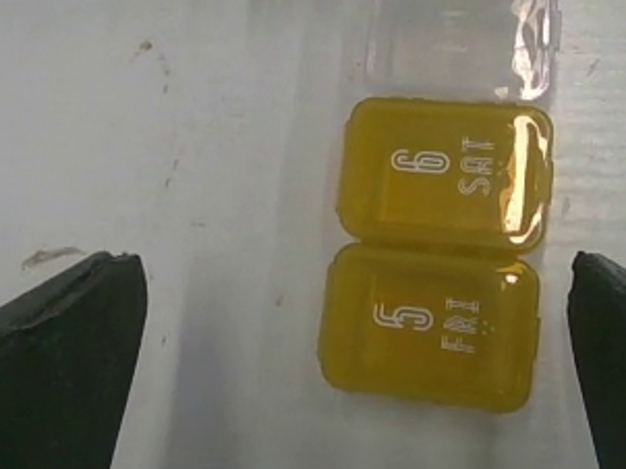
(1) Is it the point at (13, 63) or the point at (618, 5) that's closer to the camera?
Solution: the point at (618, 5)
(2) Between the point at (510, 256) and the point at (181, 65), what's closest to the camera?
Solution: the point at (510, 256)
(3) For the log: distance between the point at (318, 459) and the point at (618, 5) (inches)?
Solution: 4.7 in
(4) Is the point at (318, 459) out past 5 in from the camera? True or false?
Solution: true
(5) Okay, the point at (506, 135) versus the point at (274, 243): which one's closer to the camera?
Solution: the point at (506, 135)
